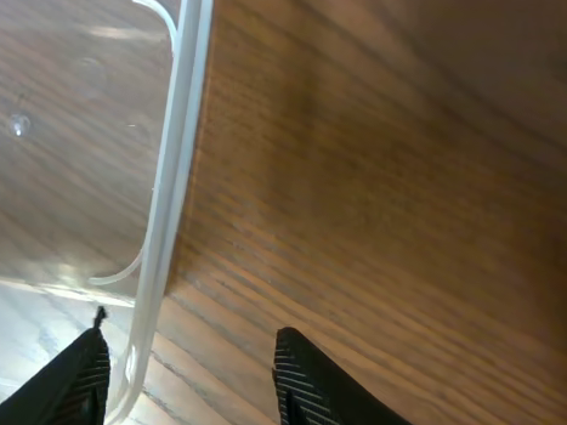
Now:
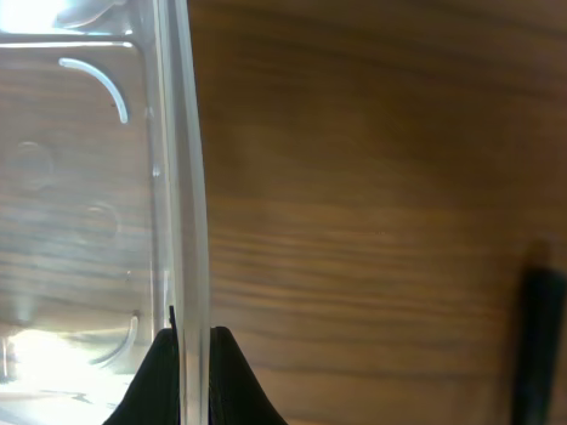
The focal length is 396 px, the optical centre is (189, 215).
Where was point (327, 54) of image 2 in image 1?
out of view
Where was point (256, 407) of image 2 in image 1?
on the gripper
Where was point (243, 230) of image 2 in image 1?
[512, 364]
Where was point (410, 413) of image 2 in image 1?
out of view
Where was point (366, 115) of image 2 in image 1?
out of view
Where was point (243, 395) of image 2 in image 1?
on the gripper
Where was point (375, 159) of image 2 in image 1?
out of view
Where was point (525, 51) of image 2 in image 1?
out of view
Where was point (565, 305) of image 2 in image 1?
out of view
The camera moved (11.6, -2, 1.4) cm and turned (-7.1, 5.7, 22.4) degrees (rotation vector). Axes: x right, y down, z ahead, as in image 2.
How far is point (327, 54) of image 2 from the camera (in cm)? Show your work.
In image 1: out of view, so can't triangulate
Depth by eye ≈ 17.4 cm
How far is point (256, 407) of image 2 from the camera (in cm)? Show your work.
In image 1: it moves with the camera, so can't triangulate
Depth by eye ≈ 5.9 cm
